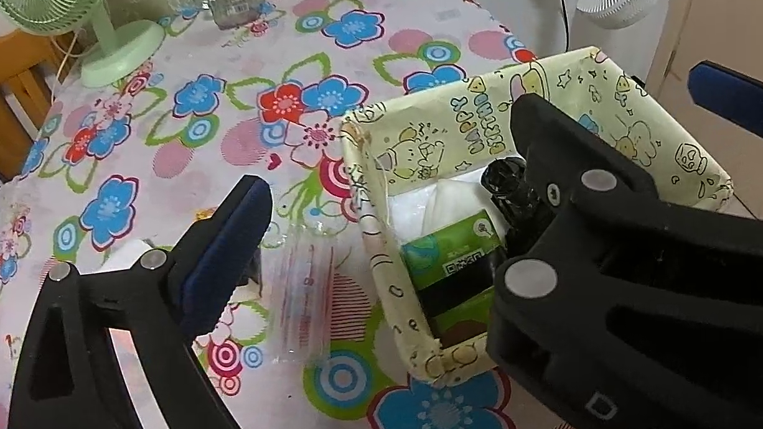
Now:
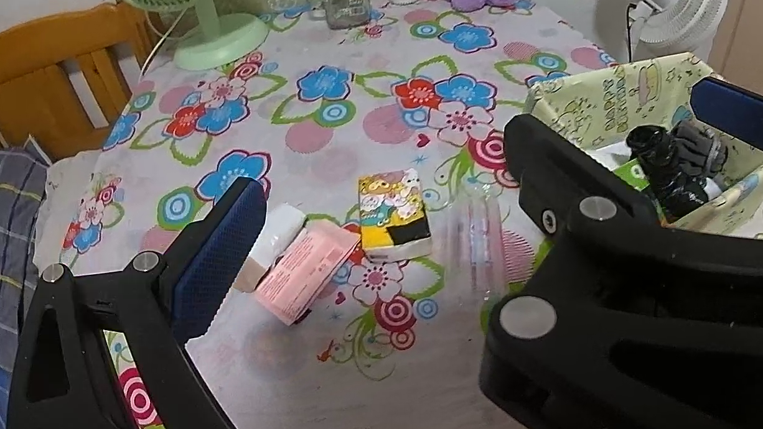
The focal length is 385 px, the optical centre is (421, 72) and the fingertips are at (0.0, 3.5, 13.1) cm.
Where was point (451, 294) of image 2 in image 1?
[273, 345]
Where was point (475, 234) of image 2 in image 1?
[298, 282]
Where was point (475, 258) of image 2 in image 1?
[294, 310]
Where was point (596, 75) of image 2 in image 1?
[442, 92]
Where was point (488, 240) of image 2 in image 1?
[310, 290]
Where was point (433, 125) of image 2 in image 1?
[289, 143]
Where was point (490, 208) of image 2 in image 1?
[317, 252]
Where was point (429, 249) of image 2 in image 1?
[259, 293]
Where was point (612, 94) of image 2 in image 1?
[470, 114]
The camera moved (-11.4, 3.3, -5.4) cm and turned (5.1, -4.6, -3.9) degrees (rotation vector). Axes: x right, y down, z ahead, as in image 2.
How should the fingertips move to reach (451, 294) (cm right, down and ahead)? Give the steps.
Same point in image 1: (273, 345)
Lens distortion: too large to triangulate
Depth by eye ≈ 23.8 cm
Right of the camera ≈ 2.1 cm
Down from the camera ≈ 15.6 cm
From the fingertips = (right, down, depth) - fingertips = (2.1, 15.6, 23.8) - (0.0, 3.5, 13.1) = (2.1, 12.1, 10.7) cm
Between the fingers? no
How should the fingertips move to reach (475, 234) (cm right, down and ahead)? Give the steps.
Same point in image 1: (298, 282)
Lens distortion: too large to triangulate
Depth by eye ≈ 26.2 cm
Right of the camera ≈ 4.0 cm
Down from the camera ≈ 11.9 cm
From the fingertips = (right, down, depth) - fingertips = (4.0, 11.9, 26.2) - (0.0, 3.5, 13.1) = (4.0, 8.4, 13.1) cm
Between the fingers? no
